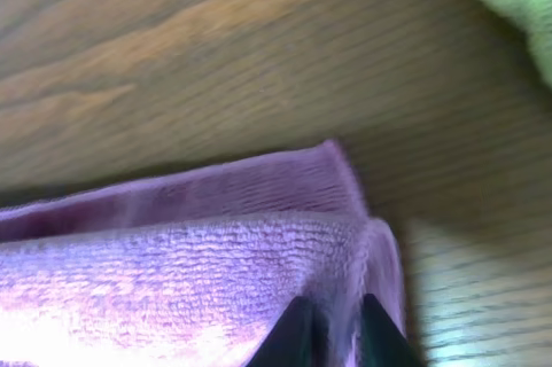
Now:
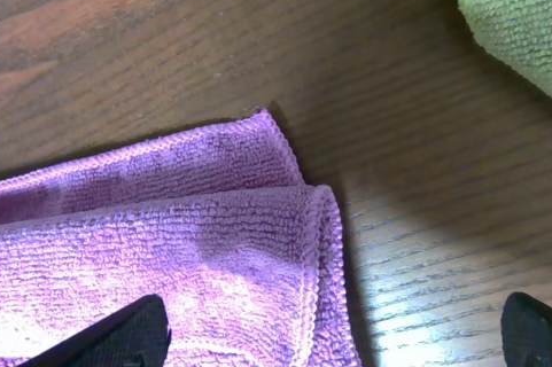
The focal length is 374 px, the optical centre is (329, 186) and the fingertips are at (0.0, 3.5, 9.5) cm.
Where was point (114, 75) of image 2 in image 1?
[187, 99]
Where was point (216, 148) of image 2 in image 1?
[281, 174]
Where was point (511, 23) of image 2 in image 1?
out of view
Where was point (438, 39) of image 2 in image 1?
[504, 75]
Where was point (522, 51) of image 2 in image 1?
out of view
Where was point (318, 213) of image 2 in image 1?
[367, 244]
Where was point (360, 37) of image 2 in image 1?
[426, 71]
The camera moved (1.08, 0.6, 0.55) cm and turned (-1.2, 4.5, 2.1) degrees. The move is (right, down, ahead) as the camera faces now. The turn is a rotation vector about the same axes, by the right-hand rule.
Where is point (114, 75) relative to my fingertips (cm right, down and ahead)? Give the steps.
Same point in image 1: (187, 99)
Lens distortion: small
Corrected for the turn = (187, 99) rotated by (1.2, -4.5, -2.1) degrees = (148, 94)
Parallax in x = 148 - 114 = 34 px
Pixels from centre = 148 - 329 = -181 px
Depth = (focal length · move right - pixels from centre · move ahead) / parallax = (374 · 1.08 - (-181) · 0.55) / 34 = (403.92 - (-99.55)) / 34 = 503.47 / 34 = 14.8 cm
Right of the camera = (x - centre x) · depth / focal length = (114 - 329) · 14.8 / 374 = -8.5 cm
Down from the camera = (y - centre y) · depth / focal length = (75 - 186) · 14.8 / 374 = -4.4 cm
Offset = (right, down, depth) - fingertips = (-8.5, -4.4, 14.8) - (0.0, 3.5, 9.5) = (-8.5, -7.9, 5.3) cm
If I closed now, would that point be between the fingertips? no
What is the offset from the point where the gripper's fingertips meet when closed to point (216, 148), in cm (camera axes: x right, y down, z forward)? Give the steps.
Same point in image 1: (281, 174)
Lens distortion: small
Corrected for the turn = (281, 174) rotated by (1.2, -4.5, -2.1) degrees = (250, 168)
Parallax in x = 250 - 216 = 34 px
Pixels from centre = 250 - 329 = -79 px
Depth = (focal length · move right - pixels from centre · move ahead) / parallax = (374 · 1.08 - (-79) · 0.55) / 34 = (403.92 - (-43.45)) / 34 = 447.37 / 34 = 13.2 cm
Right of the camera = (x - centre x) · depth / focal length = (216 - 329) · 13.2 / 374 = -4.0 cm
Down from the camera = (y - centre y) · depth / focal length = (148 - 186) · 13.2 / 374 = -1.3 cm
Offset = (right, down, depth) - fingertips = (-4.0, -1.3, 13.2) - (0.0, 3.5, 9.5) = (-4.0, -4.8, 3.7) cm
If I closed now, would that point be between the fingertips? no
